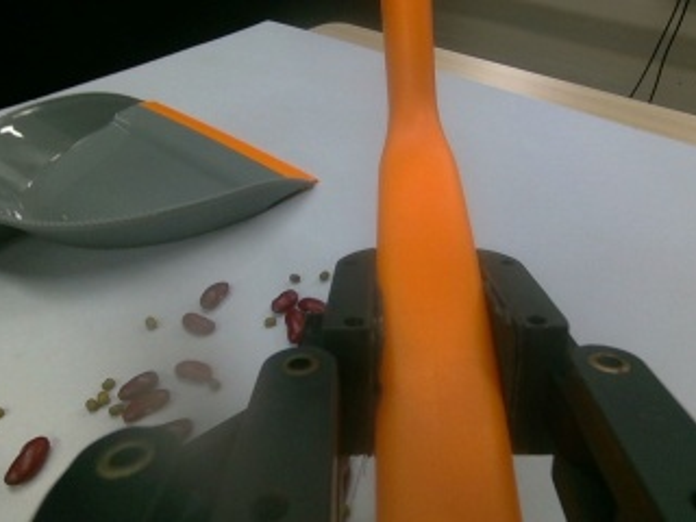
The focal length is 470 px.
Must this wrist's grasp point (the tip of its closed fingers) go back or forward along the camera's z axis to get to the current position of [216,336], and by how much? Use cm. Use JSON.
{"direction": "forward", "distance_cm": 9.5}

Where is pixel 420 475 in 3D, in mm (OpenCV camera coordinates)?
(11, 31, 68)

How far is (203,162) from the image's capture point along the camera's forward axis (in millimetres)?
302

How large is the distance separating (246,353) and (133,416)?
0.151 feet

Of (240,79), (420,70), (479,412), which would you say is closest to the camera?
(479,412)

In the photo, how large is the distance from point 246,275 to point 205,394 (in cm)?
6.5

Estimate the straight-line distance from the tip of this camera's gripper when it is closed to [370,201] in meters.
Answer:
0.167

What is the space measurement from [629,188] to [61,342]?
0.306 meters

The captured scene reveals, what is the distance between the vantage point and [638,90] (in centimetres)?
118.8

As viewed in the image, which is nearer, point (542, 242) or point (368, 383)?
point (368, 383)

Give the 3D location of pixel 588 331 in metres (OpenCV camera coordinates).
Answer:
(0.104, 0.030, 0.196)

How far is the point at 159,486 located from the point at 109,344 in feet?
0.565

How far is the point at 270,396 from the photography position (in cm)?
6.4

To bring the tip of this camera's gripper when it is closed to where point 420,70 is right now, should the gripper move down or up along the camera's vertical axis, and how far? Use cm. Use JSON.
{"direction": "up", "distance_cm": 5.1}

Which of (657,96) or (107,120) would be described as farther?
(657,96)

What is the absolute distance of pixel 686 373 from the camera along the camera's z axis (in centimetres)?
17.8

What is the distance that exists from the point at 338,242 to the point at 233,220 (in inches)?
2.31

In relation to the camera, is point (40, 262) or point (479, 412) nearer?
point (479, 412)

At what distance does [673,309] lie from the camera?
20.2 cm

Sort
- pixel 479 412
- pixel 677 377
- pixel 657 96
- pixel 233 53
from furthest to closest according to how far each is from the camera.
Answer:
pixel 657 96 > pixel 233 53 > pixel 677 377 > pixel 479 412

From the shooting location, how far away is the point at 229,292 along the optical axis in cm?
22.6

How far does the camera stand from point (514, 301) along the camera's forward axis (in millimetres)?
79

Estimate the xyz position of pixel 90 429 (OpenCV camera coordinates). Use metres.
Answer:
(-0.094, 0.062, 0.179)

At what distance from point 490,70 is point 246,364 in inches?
15.20

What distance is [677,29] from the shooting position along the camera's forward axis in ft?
3.519

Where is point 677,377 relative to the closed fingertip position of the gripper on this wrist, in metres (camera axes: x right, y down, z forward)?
(0.113, 0.040, 0.066)

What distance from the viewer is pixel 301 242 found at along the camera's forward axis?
249mm
